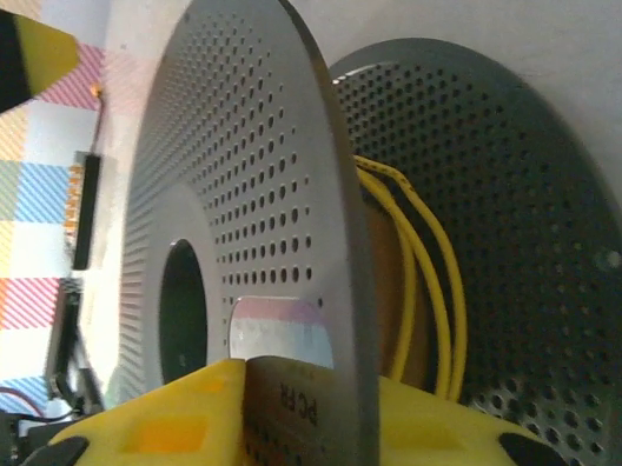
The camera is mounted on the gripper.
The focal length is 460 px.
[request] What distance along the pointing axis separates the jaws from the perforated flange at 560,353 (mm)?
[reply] 17
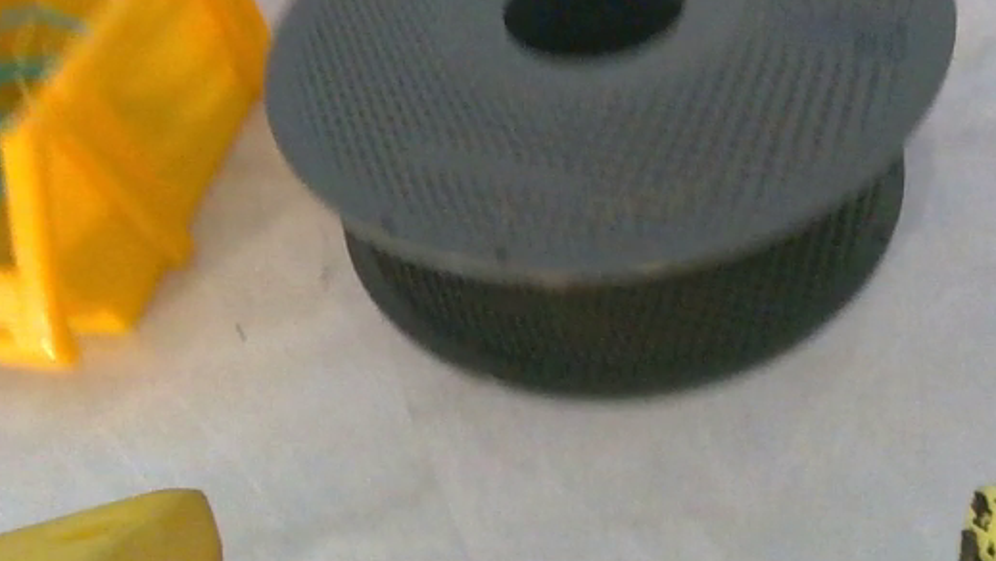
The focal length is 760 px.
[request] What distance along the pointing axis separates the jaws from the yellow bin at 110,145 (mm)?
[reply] 147
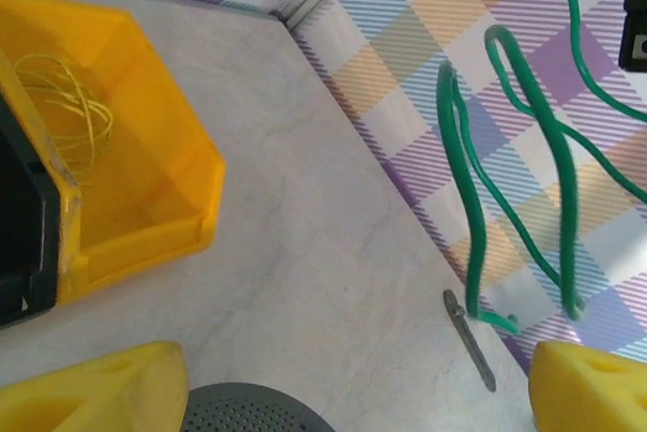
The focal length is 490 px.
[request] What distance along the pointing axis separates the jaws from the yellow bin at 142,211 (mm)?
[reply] 249
